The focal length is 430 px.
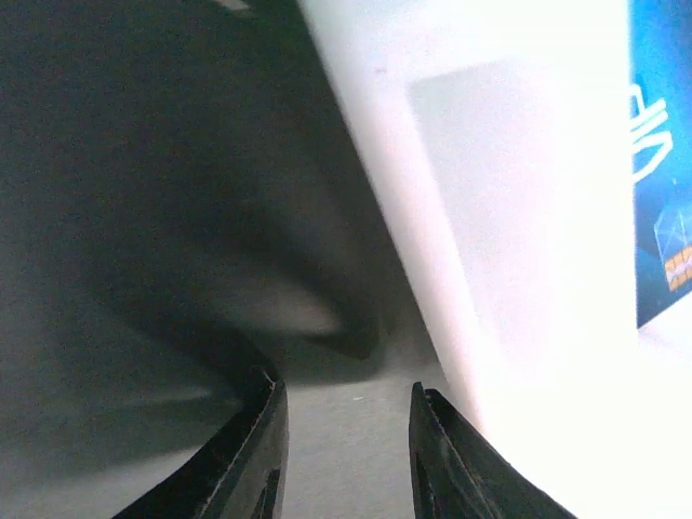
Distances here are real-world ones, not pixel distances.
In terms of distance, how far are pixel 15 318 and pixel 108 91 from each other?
4.2 centimetres

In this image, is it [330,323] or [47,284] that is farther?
[330,323]

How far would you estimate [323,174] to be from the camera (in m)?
0.08

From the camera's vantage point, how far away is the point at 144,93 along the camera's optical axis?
0.221ft

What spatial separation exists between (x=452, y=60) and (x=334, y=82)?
0.03 metres

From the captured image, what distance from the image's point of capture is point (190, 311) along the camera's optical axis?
8.3cm

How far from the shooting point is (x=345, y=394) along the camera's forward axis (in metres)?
0.10

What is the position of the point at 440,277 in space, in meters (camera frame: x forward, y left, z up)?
(0.103, -0.023, -0.003)

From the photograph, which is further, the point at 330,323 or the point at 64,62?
the point at 330,323

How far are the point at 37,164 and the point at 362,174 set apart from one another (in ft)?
0.18

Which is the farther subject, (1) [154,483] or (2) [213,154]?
(1) [154,483]

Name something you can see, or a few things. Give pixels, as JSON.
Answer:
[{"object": "blue card", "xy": [662, 162]}]

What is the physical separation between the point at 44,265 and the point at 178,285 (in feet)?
0.07

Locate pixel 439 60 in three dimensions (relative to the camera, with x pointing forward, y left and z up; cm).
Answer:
(8.3, -1.8, 4.0)

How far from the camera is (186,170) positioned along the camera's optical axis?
7.4 centimetres

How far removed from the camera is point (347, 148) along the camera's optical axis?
0.268ft

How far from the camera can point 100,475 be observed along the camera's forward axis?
8.9cm

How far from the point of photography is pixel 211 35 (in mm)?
67
